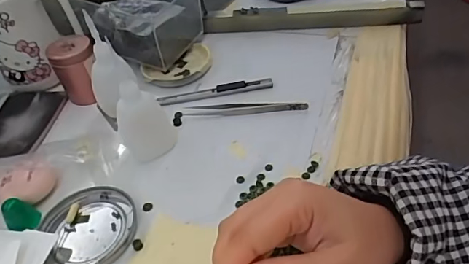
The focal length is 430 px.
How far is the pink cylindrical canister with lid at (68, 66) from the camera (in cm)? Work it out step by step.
Opposite edges: (73, 35), (77, 105)
Physical size across the line of sight ≈ 7.6 cm
Size in the image = √((77 − 73)² + (105 − 35)²) = 70 px
Depth = focal length × physical size / size in the image = 430 × 7.6 / 70 = 46.7 cm
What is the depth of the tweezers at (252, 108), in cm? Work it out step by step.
Opposite edges: (181, 112), (308, 106)
Physical size across the line of sight ≈ 13.2 cm
Size in the image = √((308 − 181)² + (112 − 106)²) = 127 px
Depth = focal length × physical size / size in the image = 430 × 13.2 / 127 = 44.7 cm
